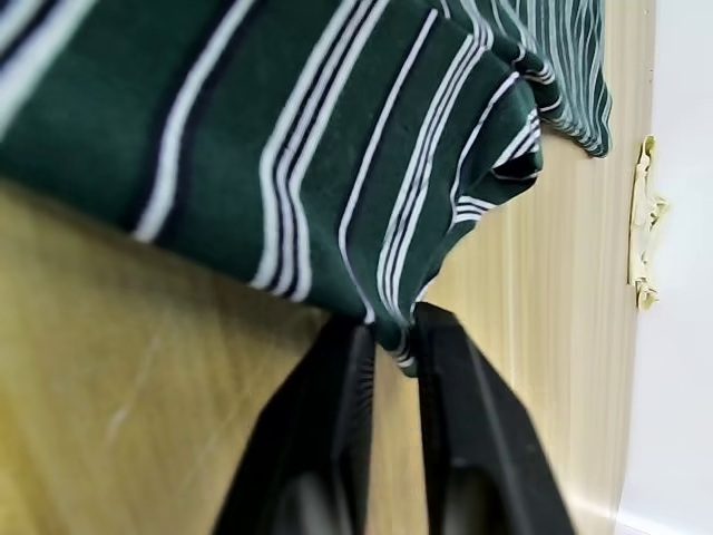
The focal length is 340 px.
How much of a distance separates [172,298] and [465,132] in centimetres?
10.4

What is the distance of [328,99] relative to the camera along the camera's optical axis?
80mm

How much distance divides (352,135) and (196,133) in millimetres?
39

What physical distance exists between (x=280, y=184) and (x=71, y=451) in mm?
64

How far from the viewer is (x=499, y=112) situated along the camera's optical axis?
121 millimetres

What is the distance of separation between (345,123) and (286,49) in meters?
0.020

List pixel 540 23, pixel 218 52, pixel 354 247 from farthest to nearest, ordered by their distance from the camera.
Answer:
1. pixel 540 23
2. pixel 354 247
3. pixel 218 52

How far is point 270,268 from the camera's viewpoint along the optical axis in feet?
0.230

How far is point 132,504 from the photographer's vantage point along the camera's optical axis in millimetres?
68

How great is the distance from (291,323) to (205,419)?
2.9 centimetres

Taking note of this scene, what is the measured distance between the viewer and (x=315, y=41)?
0.074 m

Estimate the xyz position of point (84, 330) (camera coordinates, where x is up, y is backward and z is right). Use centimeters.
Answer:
(-0.8, -6.1, -5.0)

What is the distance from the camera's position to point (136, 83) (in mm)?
55

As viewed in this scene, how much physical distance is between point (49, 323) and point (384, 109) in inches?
3.44

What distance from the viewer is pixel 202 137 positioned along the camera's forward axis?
0.204ft

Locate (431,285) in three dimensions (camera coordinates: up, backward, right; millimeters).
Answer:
(0, -131, 26)

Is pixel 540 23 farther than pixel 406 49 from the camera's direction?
Yes

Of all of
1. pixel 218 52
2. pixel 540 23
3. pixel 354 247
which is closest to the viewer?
pixel 218 52

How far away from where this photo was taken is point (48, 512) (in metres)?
0.058

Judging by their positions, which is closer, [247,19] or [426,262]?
[247,19]

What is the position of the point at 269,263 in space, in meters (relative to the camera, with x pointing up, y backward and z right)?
(0.005, -0.070, -0.020)

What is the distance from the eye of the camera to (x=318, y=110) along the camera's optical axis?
7.9 centimetres
